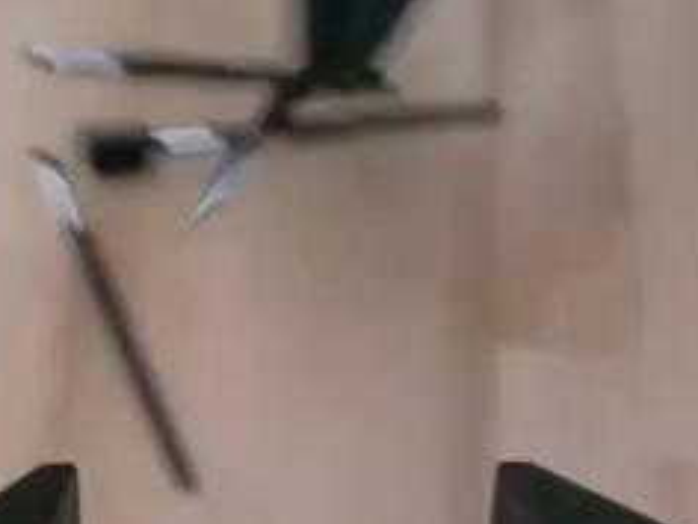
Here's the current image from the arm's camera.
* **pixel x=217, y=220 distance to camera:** 33.6cm
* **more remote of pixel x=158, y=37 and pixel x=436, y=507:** Pixel x=158, y=37
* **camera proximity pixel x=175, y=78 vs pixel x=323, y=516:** Pixel x=323, y=516
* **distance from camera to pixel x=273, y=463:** 28.8cm
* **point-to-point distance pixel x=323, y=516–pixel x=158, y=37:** 20.7cm
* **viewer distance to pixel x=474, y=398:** 30.2cm
